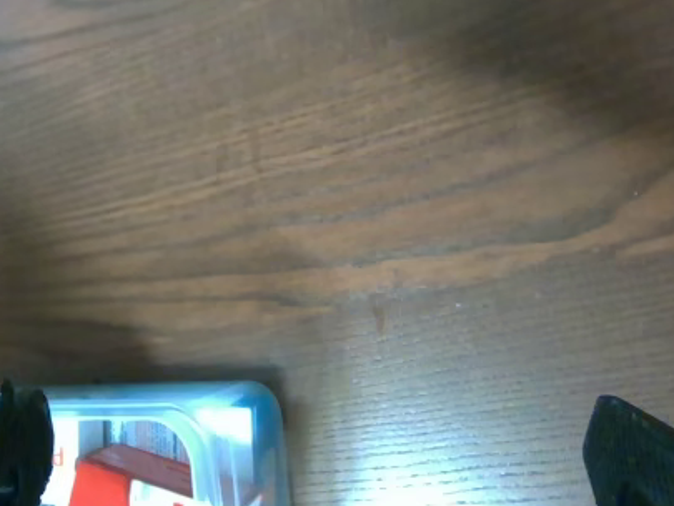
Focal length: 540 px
Input: So how far is point (137,227) from point (456,165) (mm)? Answer in a sentence.
Output: Point (456,165) lies at a distance from point (137,227) of about 192 millimeters.
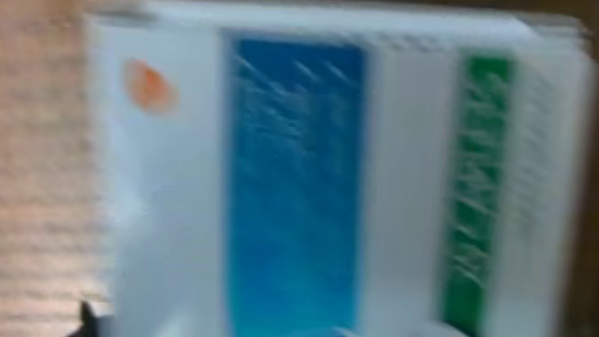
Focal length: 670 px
Input: So how far is point (295,197) from point (195,52) (mm)? Answer in a sentence.
Output: Point (195,52) lies at a distance from point (295,197) of about 18 millimeters.
